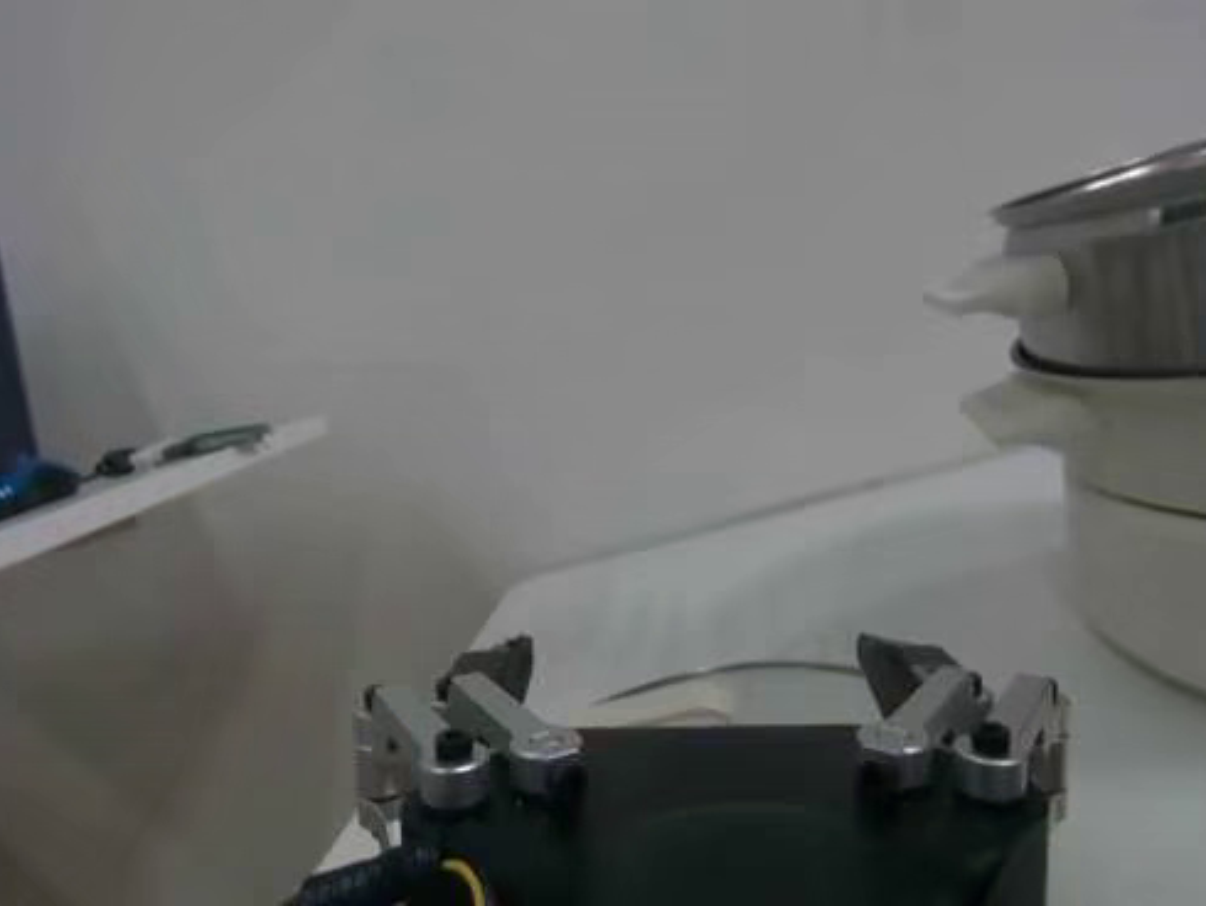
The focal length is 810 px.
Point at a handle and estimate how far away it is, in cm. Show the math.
Pixel: (1017, 286)
Edge pixels: (938, 286), (1066, 286)
Apparent size = 1066 - 938 = 128 px
True size ≈ 5.7 cm
Distance = focal length * true size / apparent size = 810 * 5.7 / 128 = 36.1 cm
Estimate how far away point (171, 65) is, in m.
0.723
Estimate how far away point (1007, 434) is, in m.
0.361
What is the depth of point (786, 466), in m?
0.747
